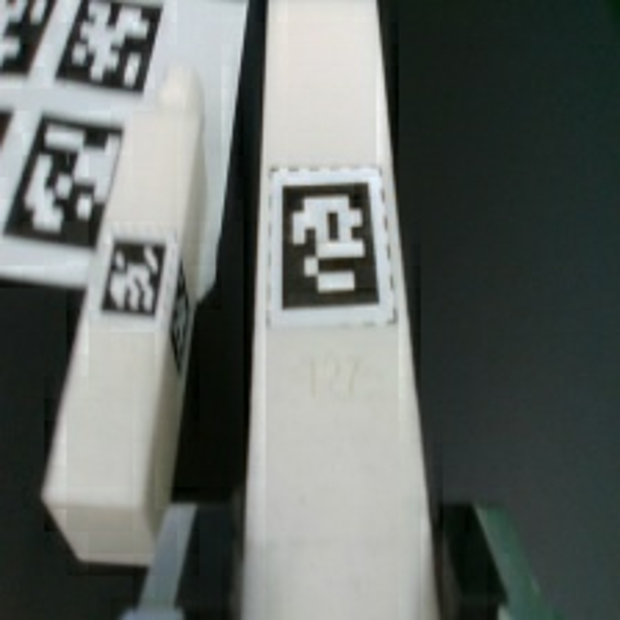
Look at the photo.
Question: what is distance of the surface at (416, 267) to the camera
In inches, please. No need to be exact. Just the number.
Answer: 8

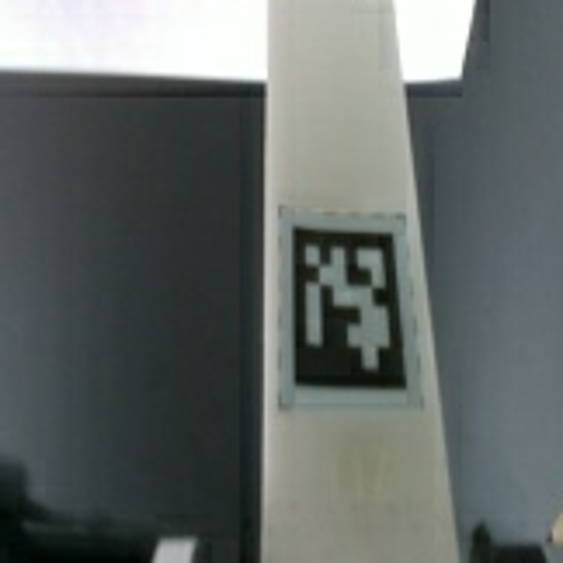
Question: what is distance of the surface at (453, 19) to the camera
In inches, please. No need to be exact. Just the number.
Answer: 7

